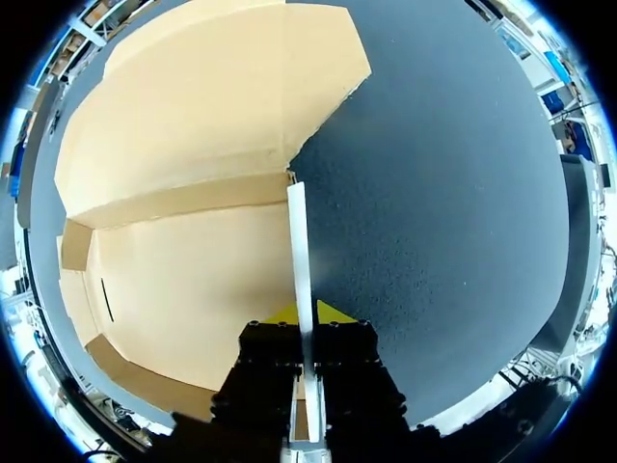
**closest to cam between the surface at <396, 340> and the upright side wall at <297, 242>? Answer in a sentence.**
In the comparison between the surface at <396, 340> and the upright side wall at <297, 242>, the closer to the camera is the upright side wall at <297, 242>.

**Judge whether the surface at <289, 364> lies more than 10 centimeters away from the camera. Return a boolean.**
False

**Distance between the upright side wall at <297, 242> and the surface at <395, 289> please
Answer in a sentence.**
Going straight from the upright side wall at <297, 242> to the surface at <395, 289> covers 7.1 centimeters.

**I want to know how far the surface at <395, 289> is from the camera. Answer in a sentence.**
Looking through the camera, the surface at <395, 289> is about 10.8 centimeters away.

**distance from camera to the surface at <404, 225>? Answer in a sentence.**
From the lens, the surface at <404, 225> is about 10.6 centimeters away.

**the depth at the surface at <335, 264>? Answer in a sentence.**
The depth of the surface at <335, 264> is 10.7 centimeters.

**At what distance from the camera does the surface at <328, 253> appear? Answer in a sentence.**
The camera is separated from the surface at <328, 253> by 10.7 centimeters.

